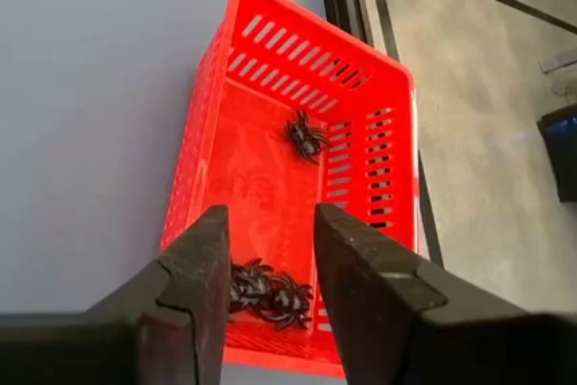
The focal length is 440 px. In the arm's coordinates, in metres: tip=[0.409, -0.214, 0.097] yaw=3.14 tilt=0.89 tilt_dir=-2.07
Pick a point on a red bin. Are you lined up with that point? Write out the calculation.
Red bin: pixel (386, 156)
Spot straight below the gripper: (135, 273)
Gap right in the image ≈ 0.115 m
Gap up in the image ≈ 0.062 m
Image right, in the arm's axes = (cos(yaw), sin(yaw)) = (cos(3.14), sin(3.14)) = (-1.000, 0.002)
Image up, in the arm's axes = (-sin(yaw), cos(yaw)) = (-0.002, -1.000)
Move = gap right × image right + gap up × image up = 0.115 × (-1.000, 0.002) + 0.062 × (-0.002, -1.000) = (-0.115, -0.062) m
New position = tip + move = (0.409, -0.214) + (-0.115, -0.062) = (0.294, -0.276) m
Length of the move = √((-0.115)² + (-0.062)²) = 0.131 m
Lined up (within 0.02 m)? 0.131 ≥ 0.02, so no
